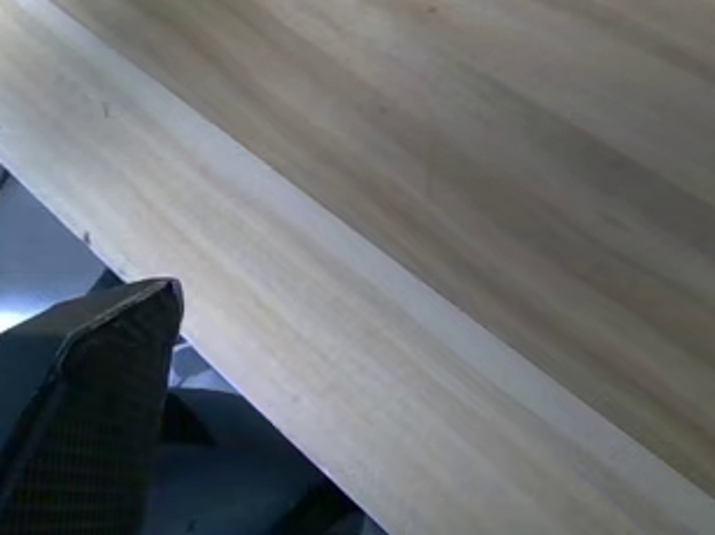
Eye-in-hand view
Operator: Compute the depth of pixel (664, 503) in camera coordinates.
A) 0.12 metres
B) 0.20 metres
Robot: B)
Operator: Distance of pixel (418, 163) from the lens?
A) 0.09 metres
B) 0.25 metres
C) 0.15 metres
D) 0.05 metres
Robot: B)
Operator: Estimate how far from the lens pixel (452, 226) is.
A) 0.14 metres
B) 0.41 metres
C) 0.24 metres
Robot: C)
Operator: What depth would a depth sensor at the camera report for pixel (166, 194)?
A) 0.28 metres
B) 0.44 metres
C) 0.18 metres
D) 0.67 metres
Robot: A)
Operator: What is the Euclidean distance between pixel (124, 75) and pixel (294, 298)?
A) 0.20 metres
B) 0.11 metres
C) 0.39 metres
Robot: B)
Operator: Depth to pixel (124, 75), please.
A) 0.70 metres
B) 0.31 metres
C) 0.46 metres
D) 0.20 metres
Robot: B)
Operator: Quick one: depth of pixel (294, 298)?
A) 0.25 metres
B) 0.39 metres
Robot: A)
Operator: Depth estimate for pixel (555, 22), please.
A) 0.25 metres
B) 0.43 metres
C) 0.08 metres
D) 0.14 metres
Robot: A)
